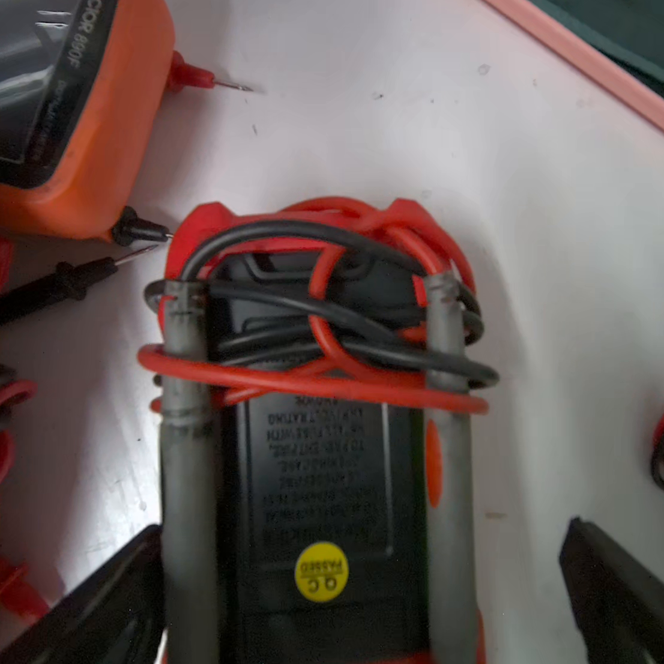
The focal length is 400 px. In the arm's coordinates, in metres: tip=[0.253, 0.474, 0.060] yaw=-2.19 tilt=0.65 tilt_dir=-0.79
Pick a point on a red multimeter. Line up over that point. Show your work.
Red multimeter: pixel (319, 455)
Spot straight below the gripper: (368, 543)
Gap right in the image: about -0.013 m
Gap up in the image: about 0.019 m
Image right, in the arm's axes = (cos(yaw), sin(yaw)) = (cos(-2.19), sin(-2.19)) = (-0.580, -0.814)
Image up, in the arm's axes = (-sin(yaw), cos(yaw)) = (0.814, -0.580)
Move = gap right * image right + gap up * image up = -0.013 * (-0.580, -0.814) + 0.019 * (0.814, -0.580) = (0.023, 0.000) m
Goal = tip + move = (0.253, 0.474) + (0.023, 0.000) = (0.276, 0.474) m
Length of the move = sqrt(0.023^2 + 0.000^2) = 0.023 m
Lined up before the move (within 0.02 m)? 0.023 >= 0.02, so no
